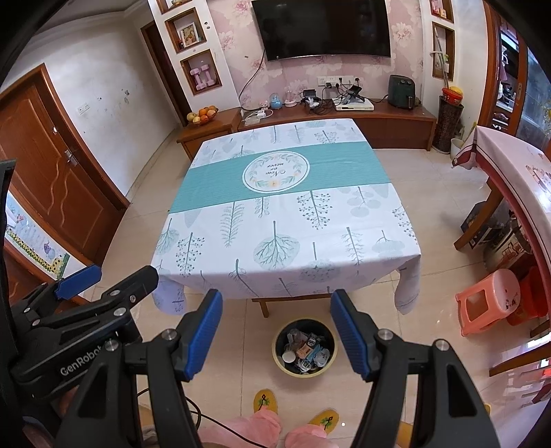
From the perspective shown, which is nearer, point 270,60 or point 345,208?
point 345,208

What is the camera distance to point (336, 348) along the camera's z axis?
2.135 feet

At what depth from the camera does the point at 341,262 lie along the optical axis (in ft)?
1.323

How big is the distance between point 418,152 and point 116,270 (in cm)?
293.2

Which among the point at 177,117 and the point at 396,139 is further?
the point at 177,117

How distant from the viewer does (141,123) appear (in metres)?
2.100

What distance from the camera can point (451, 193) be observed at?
3.961 ft

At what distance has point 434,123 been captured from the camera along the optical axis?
1.278 metres

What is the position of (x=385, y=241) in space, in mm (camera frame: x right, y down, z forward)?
(231, 9, 405)

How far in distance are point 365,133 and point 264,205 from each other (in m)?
1.484

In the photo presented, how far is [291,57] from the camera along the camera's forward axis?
125.9 centimetres

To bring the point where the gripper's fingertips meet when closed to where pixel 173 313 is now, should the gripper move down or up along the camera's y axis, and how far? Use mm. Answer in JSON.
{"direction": "down", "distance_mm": 216}

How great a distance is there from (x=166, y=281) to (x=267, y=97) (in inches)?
70.89

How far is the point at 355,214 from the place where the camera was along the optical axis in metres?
0.462

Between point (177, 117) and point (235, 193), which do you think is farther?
point (177, 117)

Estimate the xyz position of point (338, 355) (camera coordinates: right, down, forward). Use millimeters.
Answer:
(288, 546, 831)

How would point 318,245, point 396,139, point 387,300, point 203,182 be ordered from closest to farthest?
point 318,245, point 203,182, point 387,300, point 396,139

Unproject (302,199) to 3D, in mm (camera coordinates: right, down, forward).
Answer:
(65, -95, 520)

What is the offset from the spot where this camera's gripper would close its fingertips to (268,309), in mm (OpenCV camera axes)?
(-40, 333, 911)

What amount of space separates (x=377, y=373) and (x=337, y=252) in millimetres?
366

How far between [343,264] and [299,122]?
0.651 meters

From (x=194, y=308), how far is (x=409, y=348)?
1236mm

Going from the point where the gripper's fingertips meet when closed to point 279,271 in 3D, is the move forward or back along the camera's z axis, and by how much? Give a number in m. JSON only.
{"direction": "forward", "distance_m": 0.295}

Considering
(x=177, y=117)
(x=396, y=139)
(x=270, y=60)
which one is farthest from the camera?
(x=177, y=117)

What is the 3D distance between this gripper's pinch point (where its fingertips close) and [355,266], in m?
0.318

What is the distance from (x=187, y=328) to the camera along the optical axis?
0.078 meters

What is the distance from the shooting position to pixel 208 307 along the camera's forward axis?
0.095 m
